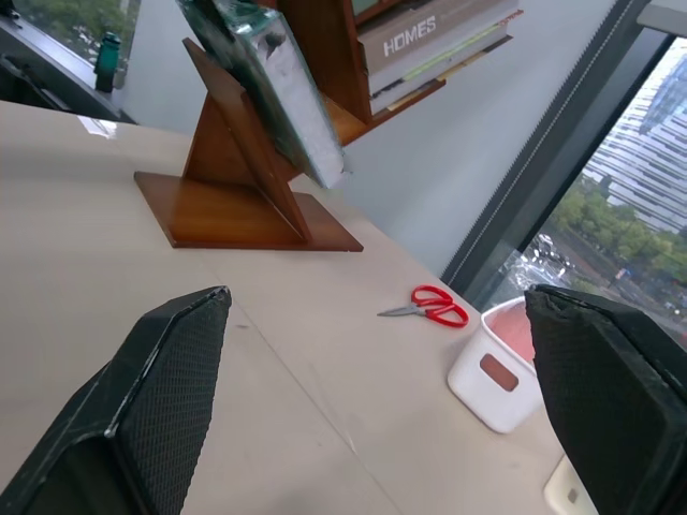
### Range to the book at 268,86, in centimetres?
Looks like 35 cm.

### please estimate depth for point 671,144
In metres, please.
About 0.78 m.

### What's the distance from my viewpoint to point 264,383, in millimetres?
About 343 mm from the camera.

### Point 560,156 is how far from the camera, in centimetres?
About 83 cm from the camera.

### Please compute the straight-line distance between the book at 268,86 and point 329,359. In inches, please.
It's about 10 in.

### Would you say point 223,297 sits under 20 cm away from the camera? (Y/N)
Y.

